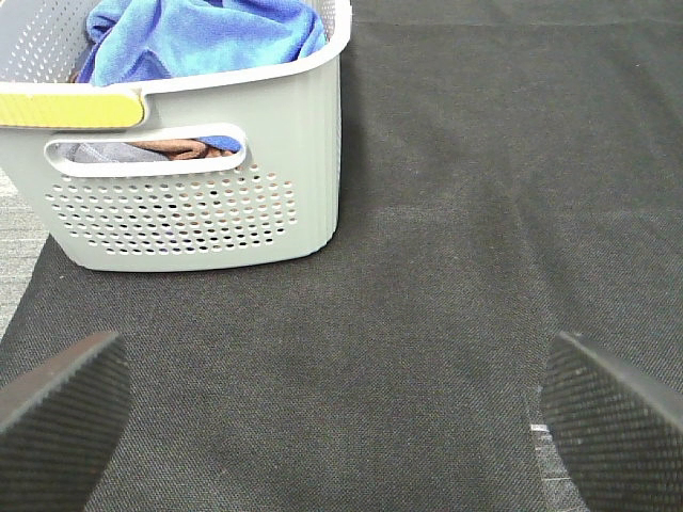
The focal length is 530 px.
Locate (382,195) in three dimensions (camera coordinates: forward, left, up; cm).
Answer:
(49.6, -4.1, 3.5)

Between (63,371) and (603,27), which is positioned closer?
(63,371)

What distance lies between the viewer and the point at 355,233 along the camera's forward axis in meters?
0.467

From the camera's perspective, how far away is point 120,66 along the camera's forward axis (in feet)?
1.615

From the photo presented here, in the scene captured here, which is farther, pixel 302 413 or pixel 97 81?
pixel 97 81

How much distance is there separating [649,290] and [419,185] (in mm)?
209

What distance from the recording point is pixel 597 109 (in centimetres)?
56.9

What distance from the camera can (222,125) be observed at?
12.42 inches

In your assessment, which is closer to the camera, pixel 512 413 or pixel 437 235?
pixel 512 413

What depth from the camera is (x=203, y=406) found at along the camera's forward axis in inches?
14.55

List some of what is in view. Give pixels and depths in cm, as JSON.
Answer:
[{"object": "towel", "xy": [202, 37], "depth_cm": 52.3}, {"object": "basket", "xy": [212, 202], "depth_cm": 36.8}, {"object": "yellow-green plastic strip", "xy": [69, 110], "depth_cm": 29.0}]

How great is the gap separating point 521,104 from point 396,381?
357mm

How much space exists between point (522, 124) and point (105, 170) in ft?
1.358

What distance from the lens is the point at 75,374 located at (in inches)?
3.80

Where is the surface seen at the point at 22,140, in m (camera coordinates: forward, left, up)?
(0.318, 0.189, 0.055)

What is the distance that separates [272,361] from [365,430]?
84 mm

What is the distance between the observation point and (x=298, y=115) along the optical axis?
324mm

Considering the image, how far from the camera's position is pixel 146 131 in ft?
1.018
